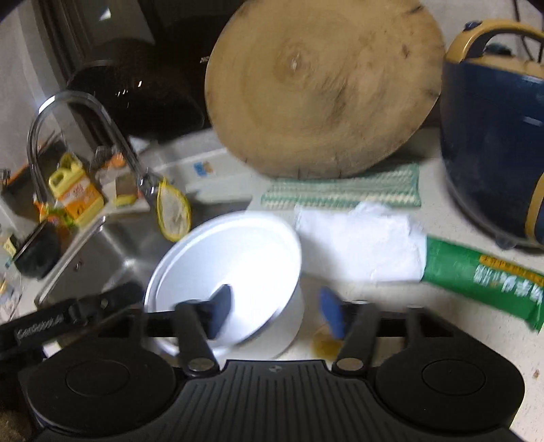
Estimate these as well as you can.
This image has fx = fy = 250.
**how far the point at (138, 215) from the point at (408, 290)
1: 132 centimetres
2: 33 centimetres
3: 66 centimetres**
3

**Looking at this photo, what's the depth of the point at (289, 106)?
1: 34 centimetres
2: 55 centimetres
3: 90 centimetres
4: 21 centimetres**
1

**How far is the point at (408, 290) from where the picture was taken?
1: 6 centimetres
2: 11 centimetres
3: 21 centimetres**
3

**Is the point at (289, 34) nearer to the camera than the point at (301, 424), or the other way round?
1: the point at (301, 424)
2: the point at (289, 34)**
1

**From the camera, how far is the point at (249, 142)?
1: 41 centimetres
2: 24 centimetres**
1

**Give me the depth of the point at (400, 105).
1: 4 centimetres
2: 26 centimetres
3: 8 centimetres
4: 14 centimetres**
2

**Depth of the point at (138, 215) from the viewer?
1: 126 centimetres
2: 63 centimetres
3: 514 centimetres
4: 255 centimetres**
2

